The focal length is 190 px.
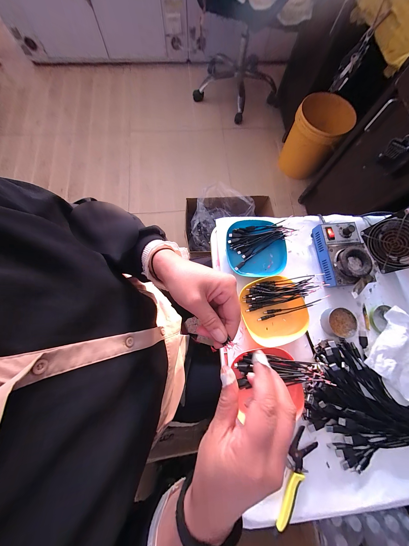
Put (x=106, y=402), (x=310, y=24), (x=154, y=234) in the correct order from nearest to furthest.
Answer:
1. (x=106, y=402)
2. (x=154, y=234)
3. (x=310, y=24)

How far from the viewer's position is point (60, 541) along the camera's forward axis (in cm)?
13.5

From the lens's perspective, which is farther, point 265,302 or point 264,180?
point 264,180

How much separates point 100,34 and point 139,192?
999 millimetres

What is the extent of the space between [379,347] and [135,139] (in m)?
1.50

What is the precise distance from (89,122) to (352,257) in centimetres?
157.0

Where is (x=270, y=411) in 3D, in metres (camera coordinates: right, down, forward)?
(0.053, 0.111, 0.150)

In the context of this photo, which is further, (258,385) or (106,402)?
(106,402)

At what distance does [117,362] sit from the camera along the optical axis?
0.22 meters

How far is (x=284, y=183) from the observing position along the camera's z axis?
116.3 centimetres

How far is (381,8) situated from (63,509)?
1.24m

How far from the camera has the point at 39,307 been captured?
175 mm

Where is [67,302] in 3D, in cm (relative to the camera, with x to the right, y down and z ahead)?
(-14.3, 3.0, 19.5)

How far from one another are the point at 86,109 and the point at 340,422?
1.82 meters

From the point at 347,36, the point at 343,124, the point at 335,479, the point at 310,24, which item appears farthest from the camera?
the point at 310,24

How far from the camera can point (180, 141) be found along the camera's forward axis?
1.22 meters

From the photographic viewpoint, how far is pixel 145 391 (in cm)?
24.4

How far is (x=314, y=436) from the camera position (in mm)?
366

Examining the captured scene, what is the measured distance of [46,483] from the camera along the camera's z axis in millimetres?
137

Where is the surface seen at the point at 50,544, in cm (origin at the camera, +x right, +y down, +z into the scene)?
(-10.7, 18.9, 13.0)

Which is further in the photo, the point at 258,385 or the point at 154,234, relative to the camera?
the point at 154,234

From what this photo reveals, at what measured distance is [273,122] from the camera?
4.261 feet

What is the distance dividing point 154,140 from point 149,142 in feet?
0.12
